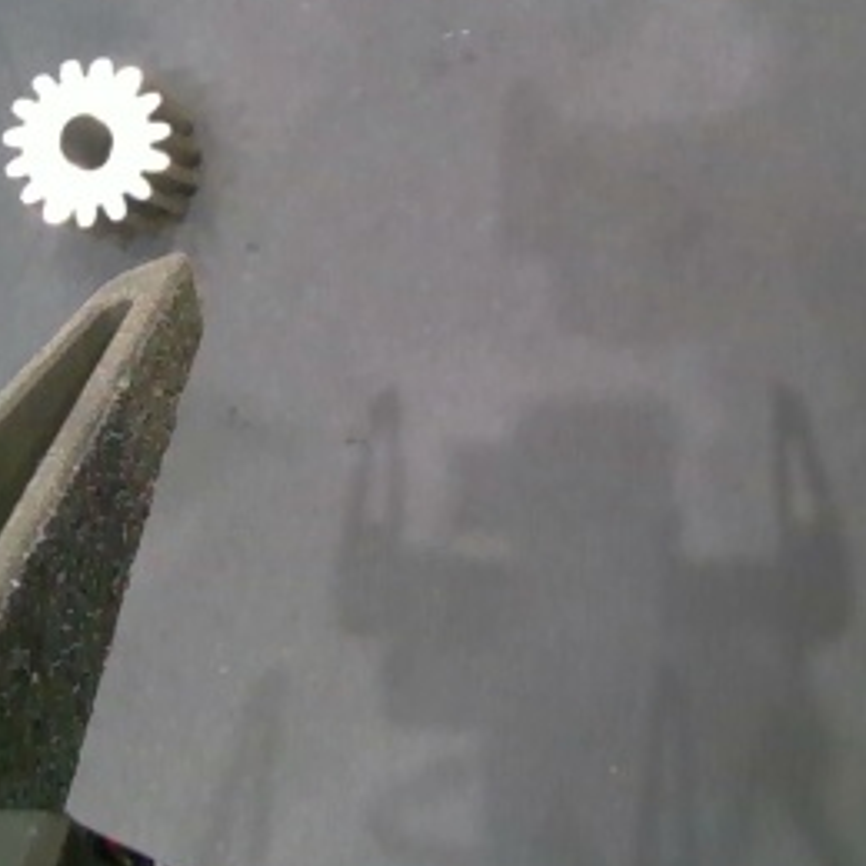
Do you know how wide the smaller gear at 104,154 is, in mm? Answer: 41 mm
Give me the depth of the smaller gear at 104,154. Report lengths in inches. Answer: 11.0 in
